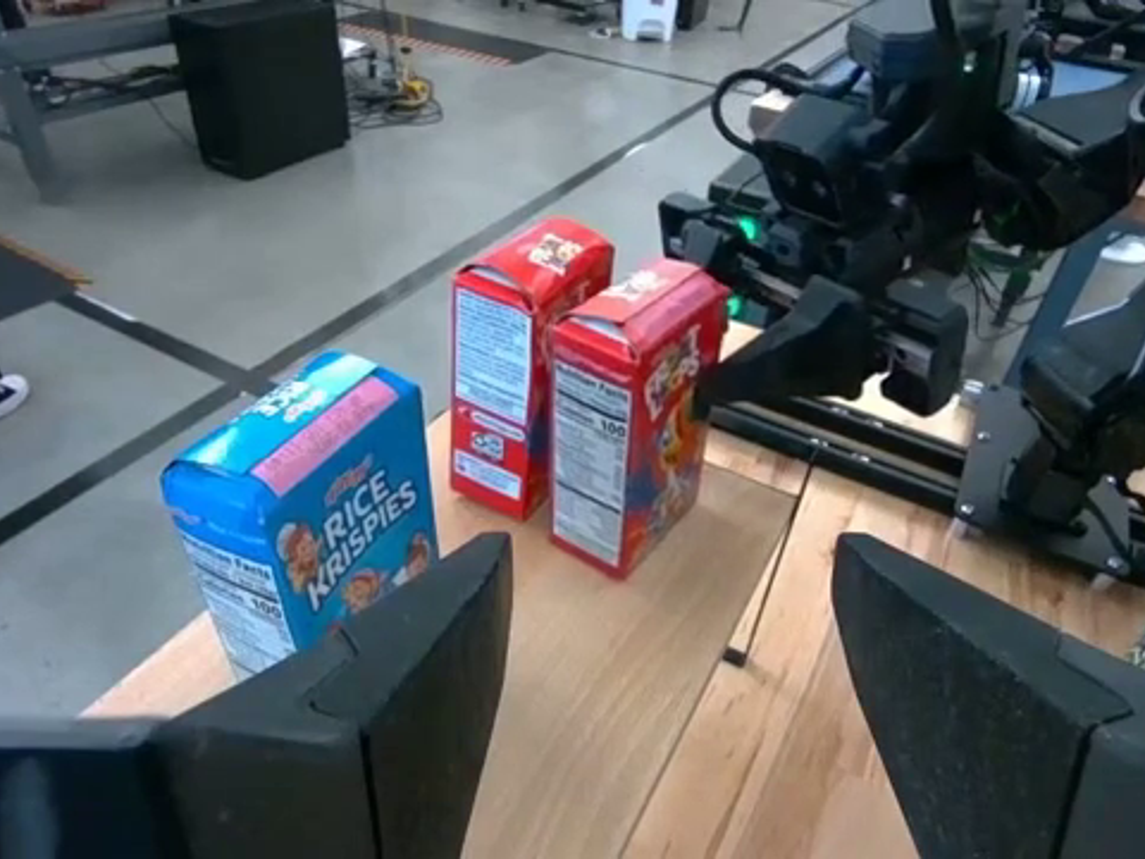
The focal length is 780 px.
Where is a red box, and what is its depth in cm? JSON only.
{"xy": [638, 342], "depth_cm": 28.4}
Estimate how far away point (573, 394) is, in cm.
30.4
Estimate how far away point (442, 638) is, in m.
0.074
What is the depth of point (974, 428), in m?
0.680
